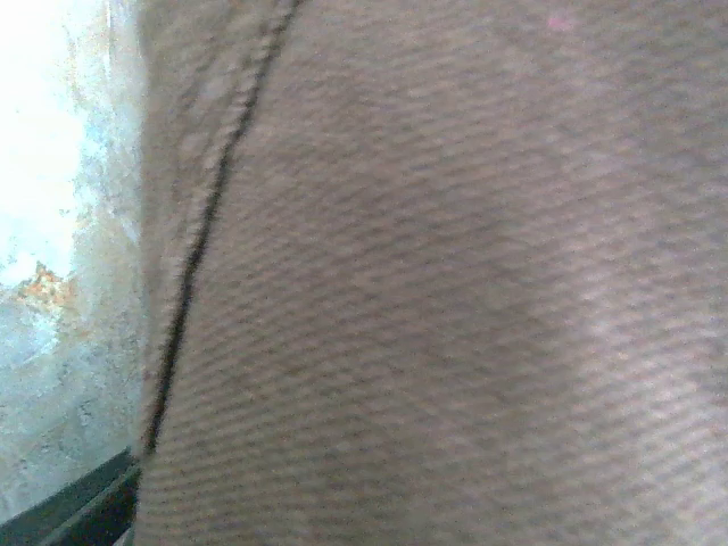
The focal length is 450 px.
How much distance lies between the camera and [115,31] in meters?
0.075

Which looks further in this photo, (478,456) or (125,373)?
(125,373)

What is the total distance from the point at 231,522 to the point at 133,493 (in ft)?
0.079

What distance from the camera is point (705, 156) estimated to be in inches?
1.98

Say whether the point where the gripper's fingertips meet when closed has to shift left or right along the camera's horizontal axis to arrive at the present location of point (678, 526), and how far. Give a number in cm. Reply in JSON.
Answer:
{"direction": "right", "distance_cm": 3.2}

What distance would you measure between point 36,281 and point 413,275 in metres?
0.060

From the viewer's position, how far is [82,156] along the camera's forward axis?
73 millimetres

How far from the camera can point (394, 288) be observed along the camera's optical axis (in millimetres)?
53

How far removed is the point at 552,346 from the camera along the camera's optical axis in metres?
0.048

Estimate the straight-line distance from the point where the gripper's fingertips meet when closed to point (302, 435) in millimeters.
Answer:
46

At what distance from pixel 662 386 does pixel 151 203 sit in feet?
0.261

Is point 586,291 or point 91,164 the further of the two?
point 91,164

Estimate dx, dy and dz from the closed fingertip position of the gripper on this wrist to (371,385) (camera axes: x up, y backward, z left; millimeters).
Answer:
(22, 44, 2)

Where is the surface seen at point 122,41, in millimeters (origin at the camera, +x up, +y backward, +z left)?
(40, -77, 43)

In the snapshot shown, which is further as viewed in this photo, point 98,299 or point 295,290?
point 98,299

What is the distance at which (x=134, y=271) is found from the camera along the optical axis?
0.272ft

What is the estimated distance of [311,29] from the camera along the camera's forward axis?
0.063 meters

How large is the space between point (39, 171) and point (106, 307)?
0.025 meters

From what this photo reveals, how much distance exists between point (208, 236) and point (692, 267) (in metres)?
0.063

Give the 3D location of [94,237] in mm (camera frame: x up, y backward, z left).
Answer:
(6, -76, 47)

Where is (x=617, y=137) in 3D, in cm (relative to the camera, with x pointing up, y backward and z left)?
(1.6, -5.1, -2.9)

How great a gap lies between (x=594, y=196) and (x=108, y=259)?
0.077 meters

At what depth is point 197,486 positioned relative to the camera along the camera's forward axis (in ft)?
0.198

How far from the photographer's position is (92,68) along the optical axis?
0.240 feet
